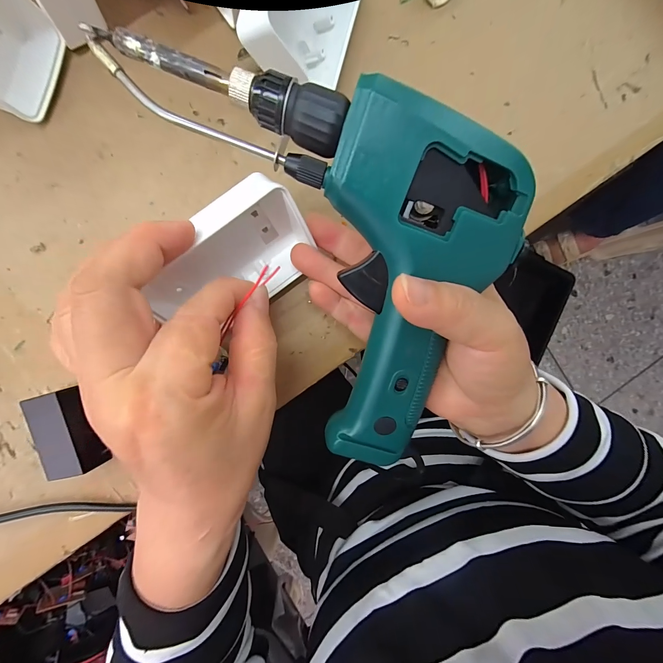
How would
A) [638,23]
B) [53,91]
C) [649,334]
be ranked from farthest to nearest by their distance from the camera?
[649,334] → [638,23] → [53,91]

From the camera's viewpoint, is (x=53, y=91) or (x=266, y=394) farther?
(x=53, y=91)

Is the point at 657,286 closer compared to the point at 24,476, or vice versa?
the point at 24,476

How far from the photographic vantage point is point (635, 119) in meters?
0.203

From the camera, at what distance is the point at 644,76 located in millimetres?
202

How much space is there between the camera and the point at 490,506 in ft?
0.743

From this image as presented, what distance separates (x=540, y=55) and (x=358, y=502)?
1.291 feet

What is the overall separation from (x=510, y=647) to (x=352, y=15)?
0.356m

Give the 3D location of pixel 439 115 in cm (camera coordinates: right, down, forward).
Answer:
(4.2, -8.3, 11.3)

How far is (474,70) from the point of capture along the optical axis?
7.65 inches

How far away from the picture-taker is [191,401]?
0.332 feet

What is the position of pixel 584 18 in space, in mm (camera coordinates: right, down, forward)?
(169, -210, 197)

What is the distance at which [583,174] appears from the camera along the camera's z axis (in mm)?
204

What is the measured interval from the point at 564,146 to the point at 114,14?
29.5 centimetres

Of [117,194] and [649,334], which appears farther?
[649,334]

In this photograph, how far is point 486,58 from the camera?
19.4cm

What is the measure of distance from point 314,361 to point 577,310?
1239 mm

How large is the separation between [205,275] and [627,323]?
1479 millimetres

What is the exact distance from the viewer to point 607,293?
3.477 ft

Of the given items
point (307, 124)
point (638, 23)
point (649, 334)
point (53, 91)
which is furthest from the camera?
point (649, 334)

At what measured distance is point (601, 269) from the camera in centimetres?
106.1

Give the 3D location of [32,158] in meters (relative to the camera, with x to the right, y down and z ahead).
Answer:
(-0.178, -0.103, 0.175)

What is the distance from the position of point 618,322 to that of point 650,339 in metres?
0.140
